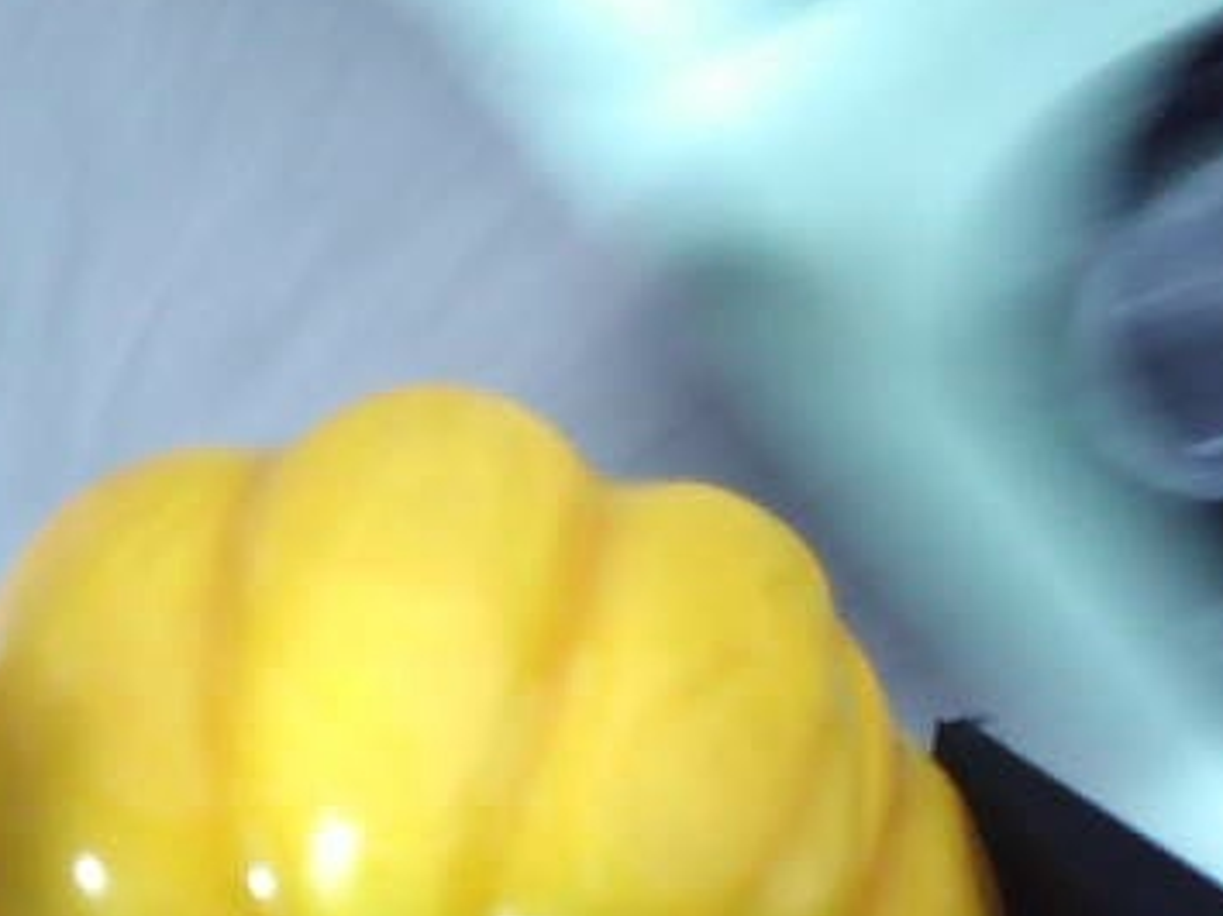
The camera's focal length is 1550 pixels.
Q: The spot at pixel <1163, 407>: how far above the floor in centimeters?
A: about 5.8 cm
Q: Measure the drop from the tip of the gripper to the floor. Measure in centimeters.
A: about 10.5 cm
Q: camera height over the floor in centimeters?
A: about 21.4 cm
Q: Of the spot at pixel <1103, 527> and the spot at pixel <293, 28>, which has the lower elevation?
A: the spot at pixel <293, 28>
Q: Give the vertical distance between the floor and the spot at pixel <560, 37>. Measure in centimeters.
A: about 5.2 cm
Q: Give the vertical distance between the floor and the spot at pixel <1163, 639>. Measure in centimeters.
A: about 5.3 cm
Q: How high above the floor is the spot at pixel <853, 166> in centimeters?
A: about 5.5 cm
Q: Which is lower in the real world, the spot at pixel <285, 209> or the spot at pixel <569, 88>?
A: the spot at pixel <285, 209>
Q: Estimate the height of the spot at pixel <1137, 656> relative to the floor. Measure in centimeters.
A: about 5.3 cm
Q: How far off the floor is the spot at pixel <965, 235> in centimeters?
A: about 5.6 cm
